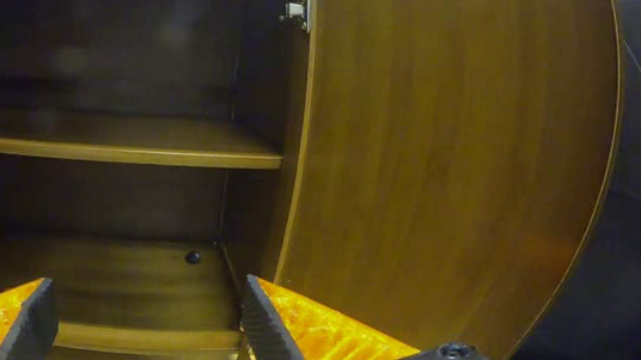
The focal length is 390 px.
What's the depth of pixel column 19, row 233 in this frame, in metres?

The camera is 0.444 metres from pixel column 19, row 233.

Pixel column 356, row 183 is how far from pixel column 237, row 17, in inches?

Just about 15.6 inches.

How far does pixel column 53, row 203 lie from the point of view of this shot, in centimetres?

I'd say 48.1 centimetres.

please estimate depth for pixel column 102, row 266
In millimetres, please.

Pixel column 102, row 266 sits about 439 millimetres away.

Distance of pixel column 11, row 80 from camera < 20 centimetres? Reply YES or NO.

NO

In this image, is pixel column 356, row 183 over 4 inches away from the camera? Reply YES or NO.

YES

